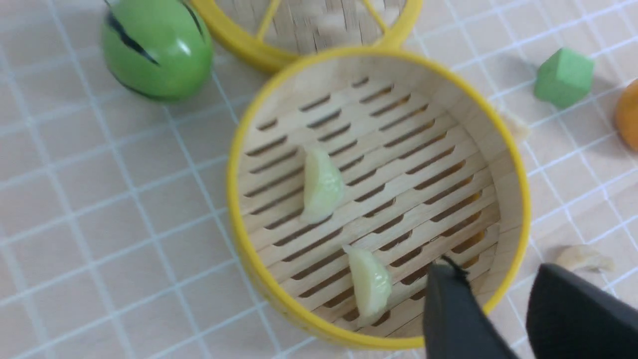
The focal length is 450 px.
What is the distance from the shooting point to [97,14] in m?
0.363

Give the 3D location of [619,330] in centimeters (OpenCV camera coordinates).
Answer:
(5.6, 2.8, 8.5)

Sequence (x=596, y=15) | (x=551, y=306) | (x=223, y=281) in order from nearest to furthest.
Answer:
1. (x=551, y=306)
2. (x=223, y=281)
3. (x=596, y=15)

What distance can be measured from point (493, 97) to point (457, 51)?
55mm

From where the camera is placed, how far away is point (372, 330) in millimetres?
314

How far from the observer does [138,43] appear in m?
0.276

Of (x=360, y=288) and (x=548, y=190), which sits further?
(x=548, y=190)

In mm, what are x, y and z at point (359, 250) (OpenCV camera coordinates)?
(27, 46, 320)

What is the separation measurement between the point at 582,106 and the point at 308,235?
309 mm

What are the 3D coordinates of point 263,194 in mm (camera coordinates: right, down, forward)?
(-42, 7, 328)

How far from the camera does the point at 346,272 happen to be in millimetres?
322

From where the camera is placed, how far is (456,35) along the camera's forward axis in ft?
1.413

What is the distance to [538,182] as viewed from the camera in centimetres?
41.0

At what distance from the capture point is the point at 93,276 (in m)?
0.322

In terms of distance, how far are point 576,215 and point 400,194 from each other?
0.595ft

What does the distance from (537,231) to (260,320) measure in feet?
0.820

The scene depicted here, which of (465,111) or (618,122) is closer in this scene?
(465,111)

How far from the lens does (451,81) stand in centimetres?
33.6

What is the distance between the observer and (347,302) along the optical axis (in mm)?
319

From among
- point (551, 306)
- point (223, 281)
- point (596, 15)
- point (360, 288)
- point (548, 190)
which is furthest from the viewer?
point (596, 15)

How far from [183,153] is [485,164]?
23.5cm

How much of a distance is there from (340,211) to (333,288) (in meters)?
0.058

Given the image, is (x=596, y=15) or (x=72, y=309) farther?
(x=596, y=15)
